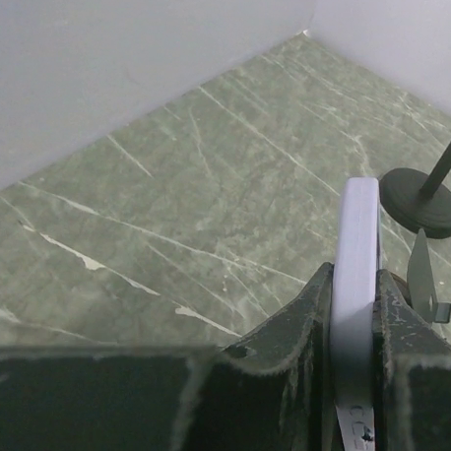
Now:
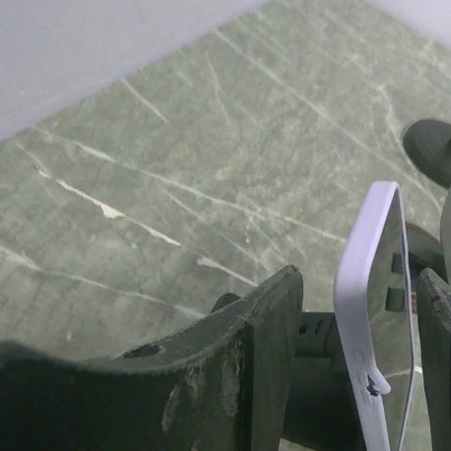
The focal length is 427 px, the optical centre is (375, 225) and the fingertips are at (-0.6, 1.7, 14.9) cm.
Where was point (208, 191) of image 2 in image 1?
[187, 242]
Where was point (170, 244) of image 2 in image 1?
[150, 294]
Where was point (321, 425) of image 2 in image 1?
out of view
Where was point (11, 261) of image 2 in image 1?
out of view
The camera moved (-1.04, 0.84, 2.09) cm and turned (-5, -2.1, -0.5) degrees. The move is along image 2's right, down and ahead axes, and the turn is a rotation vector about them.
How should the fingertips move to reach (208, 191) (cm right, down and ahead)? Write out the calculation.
Match in image 1: (187, 242)
Lens distortion: small
Without the rotation = (187, 242) rotated by (5, 2.1, 0.5) degrees = (205, 203)
Disparity in y = 203 − 191 = 12 px
Pixels from centre = 203 − 225 = -22 px
Depth = (focal length × move down − pixels from centre × move ahead) / disparity = (427 × 0.84 − (-22) × 2.09) / 12 = (358.68 − (-45.98)) / 12 = 404.66 / 12 = 33.7 cm
Right of the camera ≈ -13.4 cm
Down from the camera ≈ -2.7 cm
From the fingertips = (right, down, depth) − fingertips = (-13.4, -2.7, 33.7) − (-0.6, 1.7, 14.9) = (-12.8, -4.4, 18.8) cm
Would closing now pinch that exact spot? no
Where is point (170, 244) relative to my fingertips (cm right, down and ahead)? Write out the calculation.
Match in image 1: (150, 294)
Lens distortion: small
Without the rotation = (150, 294) rotated by (5, 2.1, 0.5) degrees = (171, 253)
Disparity in y = 253 − 244 = 9 px, too small to triangulate
Estimated depth ≈ 29.5 cm
Right of the camera ≈ -14.3 cm
Down from the camera ≈ 1.4 cm
From the fingertips = (right, down, depth) − fingertips = (-14.3, 1.4, 29.5) − (-0.6, 1.7, 14.9) = (-13.7, -0.3, 14.6) cm
Would closing now pinch that exact spot? no
